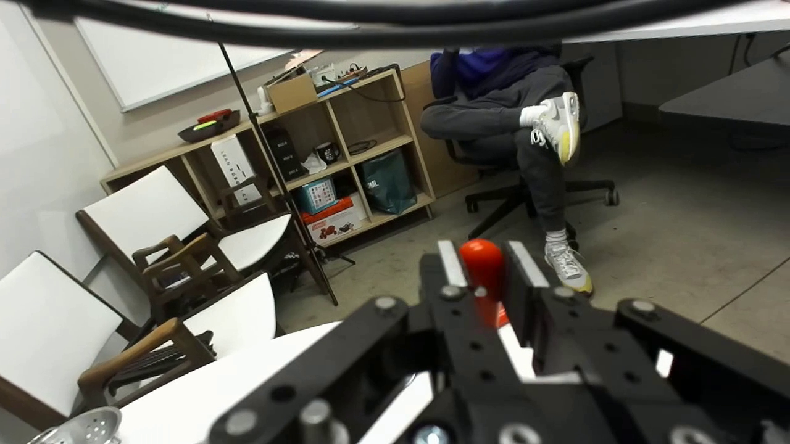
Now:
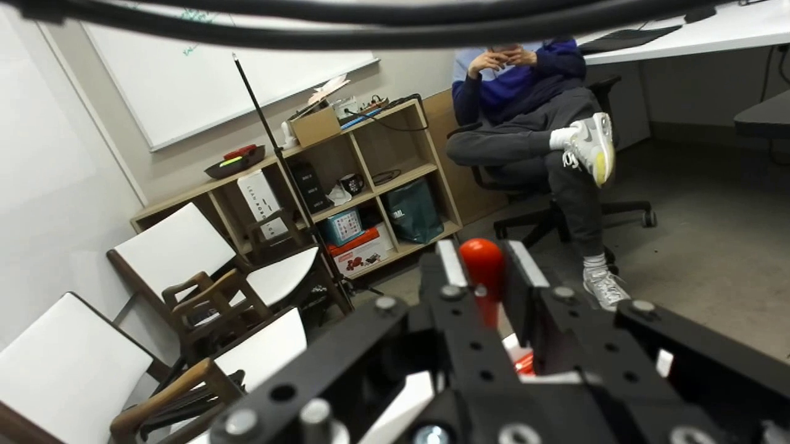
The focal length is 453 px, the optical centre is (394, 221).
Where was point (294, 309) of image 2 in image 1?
[264, 274]
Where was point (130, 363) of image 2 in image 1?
[100, 322]
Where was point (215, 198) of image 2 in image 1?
[188, 162]
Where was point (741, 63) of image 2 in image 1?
[711, 49]
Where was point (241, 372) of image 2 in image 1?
[209, 333]
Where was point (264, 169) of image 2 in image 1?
[238, 134]
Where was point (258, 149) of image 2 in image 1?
[233, 114]
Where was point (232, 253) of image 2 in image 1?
[205, 217]
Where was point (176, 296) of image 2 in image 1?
[147, 258]
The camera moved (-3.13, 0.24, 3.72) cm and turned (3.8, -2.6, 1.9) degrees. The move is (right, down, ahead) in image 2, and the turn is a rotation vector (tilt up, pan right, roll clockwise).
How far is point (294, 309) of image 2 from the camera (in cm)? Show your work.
Same point in image 1: (264, 274)
Lens distortion: small
With the camera's turn undone = (264, 274) rotated by (-3.8, 2.6, -1.9) degrees = (287, 308)
Parallax in x = 287 − 294 = -7 px, too small to triangulate
Depth by eye ≈ 139.4 cm
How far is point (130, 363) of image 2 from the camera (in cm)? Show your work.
Same point in image 1: (100, 322)
Lens distortion: small
With the camera's turn undone = (100, 322) rotated by (-3.8, 2.6, -1.9) degrees = (127, 360)
Parallax in x = 127 − 130 = -3 px, too small to triangulate
Depth by eye ≈ 127.9 cm
